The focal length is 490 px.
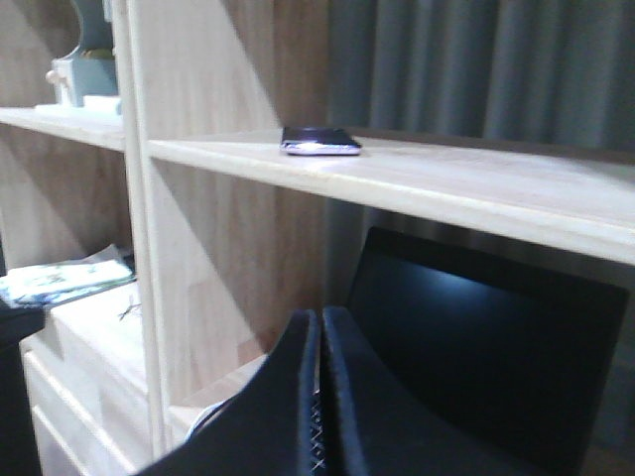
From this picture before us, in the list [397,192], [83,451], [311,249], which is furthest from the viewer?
[83,451]

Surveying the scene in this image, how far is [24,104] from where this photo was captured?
3.005 ft

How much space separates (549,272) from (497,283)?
0.178 ft

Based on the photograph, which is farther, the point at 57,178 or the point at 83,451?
the point at 57,178

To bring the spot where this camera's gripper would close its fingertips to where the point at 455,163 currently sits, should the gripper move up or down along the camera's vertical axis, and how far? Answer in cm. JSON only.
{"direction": "up", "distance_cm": 7.7}

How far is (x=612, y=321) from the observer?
0.483 meters

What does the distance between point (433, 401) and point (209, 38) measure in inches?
18.14

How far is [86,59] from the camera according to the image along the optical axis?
0.795 metres

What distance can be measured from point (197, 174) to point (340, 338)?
44.7 centimetres

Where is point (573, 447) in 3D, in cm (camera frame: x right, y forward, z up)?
(24.8, 47.6, -21.9)

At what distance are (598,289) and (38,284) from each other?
86.8 cm

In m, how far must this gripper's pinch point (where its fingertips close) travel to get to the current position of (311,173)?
0.220

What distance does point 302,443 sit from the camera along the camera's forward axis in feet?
0.197

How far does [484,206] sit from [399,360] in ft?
0.982

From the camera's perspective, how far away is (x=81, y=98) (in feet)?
2.627

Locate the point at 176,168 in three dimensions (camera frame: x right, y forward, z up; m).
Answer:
(-0.143, 0.496, 0.055)

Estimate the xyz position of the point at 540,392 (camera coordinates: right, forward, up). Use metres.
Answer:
(0.228, 0.504, -0.174)

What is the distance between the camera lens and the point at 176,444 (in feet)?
1.806

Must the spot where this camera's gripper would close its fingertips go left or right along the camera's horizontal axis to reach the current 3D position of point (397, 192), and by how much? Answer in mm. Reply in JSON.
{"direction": "right", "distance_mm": 47}

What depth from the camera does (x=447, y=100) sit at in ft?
1.945

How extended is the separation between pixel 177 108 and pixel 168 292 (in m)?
0.189

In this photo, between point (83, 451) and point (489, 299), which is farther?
point (83, 451)

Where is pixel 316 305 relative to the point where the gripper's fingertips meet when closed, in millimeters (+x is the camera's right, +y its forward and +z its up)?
(-2, 609, -95)

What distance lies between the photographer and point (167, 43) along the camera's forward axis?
0.464 meters

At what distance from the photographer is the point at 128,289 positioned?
887 millimetres

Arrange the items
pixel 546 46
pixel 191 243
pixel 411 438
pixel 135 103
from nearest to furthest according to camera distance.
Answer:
pixel 411 438, pixel 135 103, pixel 191 243, pixel 546 46

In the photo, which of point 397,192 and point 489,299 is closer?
point 397,192
